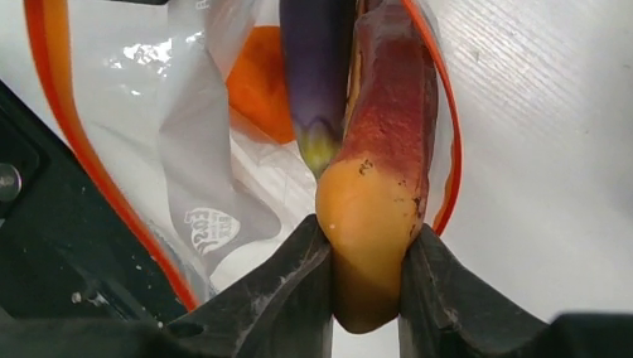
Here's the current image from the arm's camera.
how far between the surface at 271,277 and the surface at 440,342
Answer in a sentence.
The surface at 440,342 lies at a distance from the surface at 271,277 of about 4 cm.
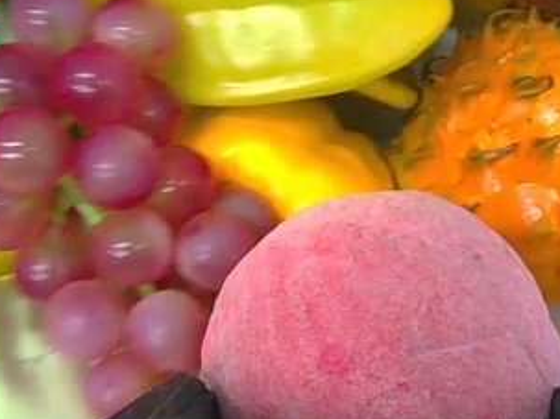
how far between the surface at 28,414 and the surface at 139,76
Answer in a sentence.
The surface at 139,76 lies at a distance from the surface at 28,414 of about 8 cm.
